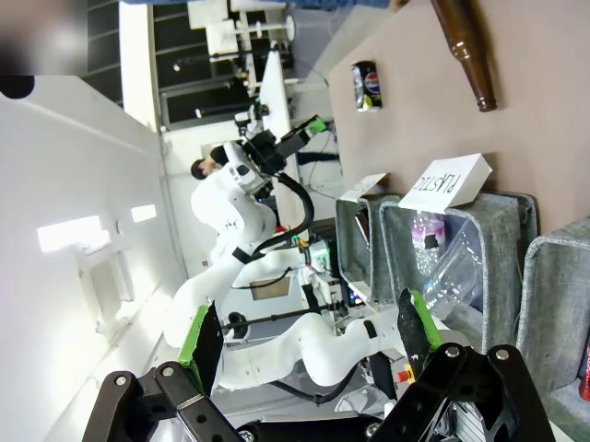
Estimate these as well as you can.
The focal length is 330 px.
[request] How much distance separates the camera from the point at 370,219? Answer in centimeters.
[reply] 65.2 cm
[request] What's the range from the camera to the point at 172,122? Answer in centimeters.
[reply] 572.0 cm
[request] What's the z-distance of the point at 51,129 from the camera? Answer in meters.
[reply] 2.080 m
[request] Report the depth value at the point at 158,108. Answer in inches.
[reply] 218.6 in
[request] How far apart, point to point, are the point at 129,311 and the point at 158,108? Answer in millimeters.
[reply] 4053 mm
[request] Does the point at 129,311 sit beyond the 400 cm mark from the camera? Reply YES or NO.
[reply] NO
